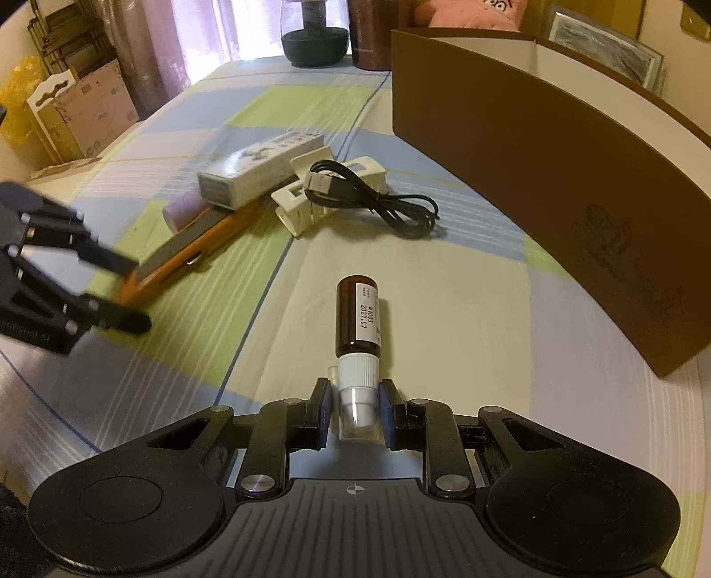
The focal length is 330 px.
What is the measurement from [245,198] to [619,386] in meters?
0.288

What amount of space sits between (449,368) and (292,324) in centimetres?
9.5

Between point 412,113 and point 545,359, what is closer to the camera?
point 545,359

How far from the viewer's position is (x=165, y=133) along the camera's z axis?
1.218 feet

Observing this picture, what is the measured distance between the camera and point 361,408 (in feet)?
0.419

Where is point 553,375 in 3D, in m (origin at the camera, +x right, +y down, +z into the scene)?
(0.117, 0.038, 0.168)

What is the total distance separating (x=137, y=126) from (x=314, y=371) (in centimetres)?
173.8

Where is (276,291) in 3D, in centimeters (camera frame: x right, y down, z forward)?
(-5.0, -1.1, 21.2)

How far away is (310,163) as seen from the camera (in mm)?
240

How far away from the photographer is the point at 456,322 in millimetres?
192

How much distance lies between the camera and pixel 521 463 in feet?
0.197

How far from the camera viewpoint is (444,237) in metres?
0.229

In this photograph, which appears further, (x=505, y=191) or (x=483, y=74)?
(x=505, y=191)

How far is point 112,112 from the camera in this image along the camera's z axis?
3.504 feet

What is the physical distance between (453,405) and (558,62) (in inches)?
17.03

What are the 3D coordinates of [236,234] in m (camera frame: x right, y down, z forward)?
(-0.091, -0.058, 0.244)

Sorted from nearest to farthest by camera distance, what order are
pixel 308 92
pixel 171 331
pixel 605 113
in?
pixel 171 331 → pixel 605 113 → pixel 308 92

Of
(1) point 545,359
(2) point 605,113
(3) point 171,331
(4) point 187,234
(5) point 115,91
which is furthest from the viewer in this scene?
(5) point 115,91

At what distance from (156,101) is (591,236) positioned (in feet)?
7.364

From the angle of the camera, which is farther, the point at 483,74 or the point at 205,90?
the point at 205,90

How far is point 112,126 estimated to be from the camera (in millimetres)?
1104

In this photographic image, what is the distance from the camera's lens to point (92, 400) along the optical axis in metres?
0.171

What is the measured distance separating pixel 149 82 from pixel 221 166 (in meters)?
2.013
